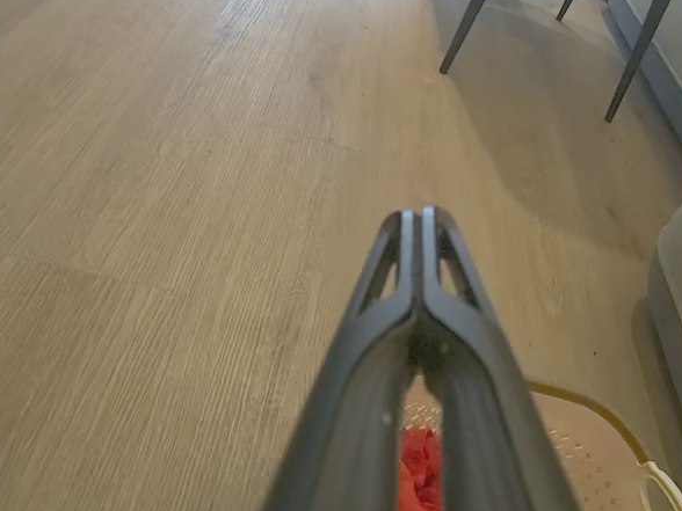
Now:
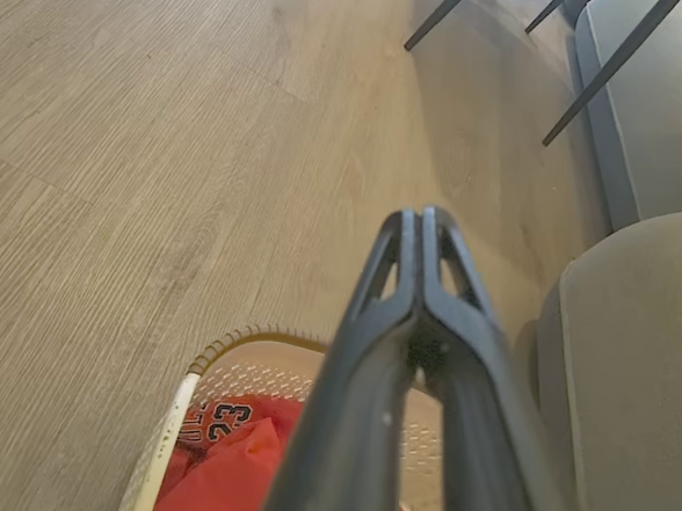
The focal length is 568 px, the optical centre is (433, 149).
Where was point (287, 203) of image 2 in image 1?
[367, 247]
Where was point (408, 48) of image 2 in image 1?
[444, 71]
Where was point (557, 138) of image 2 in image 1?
[619, 111]
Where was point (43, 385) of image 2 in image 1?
[187, 467]
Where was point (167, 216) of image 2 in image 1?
[261, 288]
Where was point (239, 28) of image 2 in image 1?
[283, 102]
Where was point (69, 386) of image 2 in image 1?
[210, 463]
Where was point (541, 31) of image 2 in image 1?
[572, 14]
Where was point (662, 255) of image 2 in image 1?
out of view
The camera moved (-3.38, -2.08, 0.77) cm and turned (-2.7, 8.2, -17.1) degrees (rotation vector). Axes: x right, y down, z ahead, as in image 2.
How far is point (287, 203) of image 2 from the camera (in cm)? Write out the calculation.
Same point in image 1: (367, 247)
Lens distortion: small
With the camera's turn undone = (367, 247) rotated by (2.7, -8.2, 17.1) degrees = (262, 186)
Parallax in x = 262 - 287 = -25 px
Pixels from centre = 262 - 433 = -171 px
Depth = (focal length * move right - pixels from centre * move ahead) / parallax = (568 * (-3.38) - (-171) * 0.77) / (-25) = (-1919.84 - (-131.67)) / (-25) = -1788.17 / (-25) = 71.5 cm
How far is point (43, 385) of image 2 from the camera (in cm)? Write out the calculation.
Same point in image 1: (187, 467)
Lens distortion: too large to triangulate
Estimated depth ~ 44.0 cm
